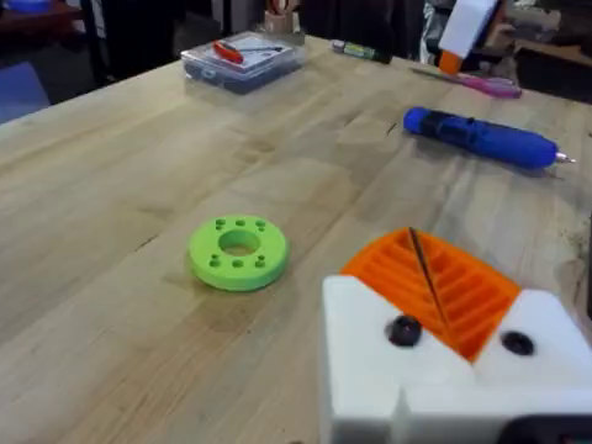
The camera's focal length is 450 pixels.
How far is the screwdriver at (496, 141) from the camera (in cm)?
63.6
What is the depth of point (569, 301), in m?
0.42
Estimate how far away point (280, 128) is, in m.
0.64
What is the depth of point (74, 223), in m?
0.44
